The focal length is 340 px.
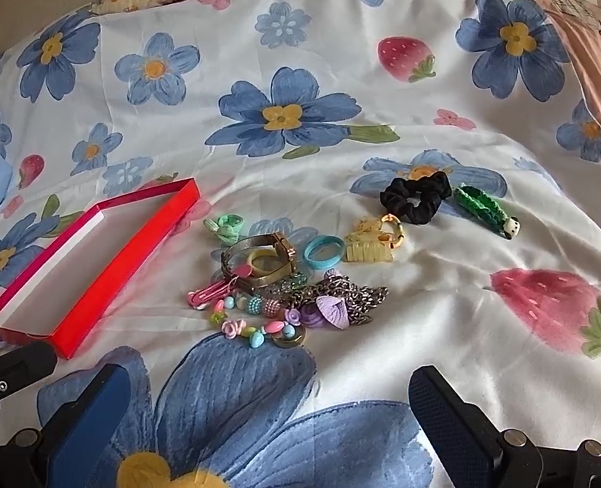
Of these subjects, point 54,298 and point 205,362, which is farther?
point 54,298

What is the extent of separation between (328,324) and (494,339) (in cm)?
11.3

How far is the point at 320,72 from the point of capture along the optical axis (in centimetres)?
60.6

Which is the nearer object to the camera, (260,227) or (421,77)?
(260,227)

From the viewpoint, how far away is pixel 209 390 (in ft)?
0.601

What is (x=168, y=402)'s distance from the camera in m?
0.175

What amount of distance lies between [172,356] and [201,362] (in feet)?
0.077

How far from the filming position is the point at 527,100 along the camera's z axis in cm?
48.7

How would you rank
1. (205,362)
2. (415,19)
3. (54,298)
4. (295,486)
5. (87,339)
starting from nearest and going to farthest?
(295,486), (205,362), (87,339), (54,298), (415,19)

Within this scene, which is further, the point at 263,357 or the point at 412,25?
the point at 412,25

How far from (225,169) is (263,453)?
0.398 metres

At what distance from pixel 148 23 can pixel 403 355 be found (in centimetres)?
74.1

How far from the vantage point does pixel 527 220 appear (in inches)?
10.86

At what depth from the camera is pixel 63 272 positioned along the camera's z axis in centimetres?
36.8

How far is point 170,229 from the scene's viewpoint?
1.233 ft

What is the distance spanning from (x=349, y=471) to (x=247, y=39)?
0.704m

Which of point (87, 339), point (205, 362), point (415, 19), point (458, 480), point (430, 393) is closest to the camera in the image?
point (458, 480)

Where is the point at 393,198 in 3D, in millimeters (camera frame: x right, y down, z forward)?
(88, -43, 310)

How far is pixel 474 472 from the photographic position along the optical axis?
6.1cm

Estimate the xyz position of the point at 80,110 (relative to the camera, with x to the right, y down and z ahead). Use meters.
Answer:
(-0.488, -0.320, 0.603)

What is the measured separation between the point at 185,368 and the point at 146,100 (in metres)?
0.611

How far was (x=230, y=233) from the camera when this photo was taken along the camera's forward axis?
1.043 feet

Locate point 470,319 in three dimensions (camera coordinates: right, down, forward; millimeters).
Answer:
(111, 46, 194)
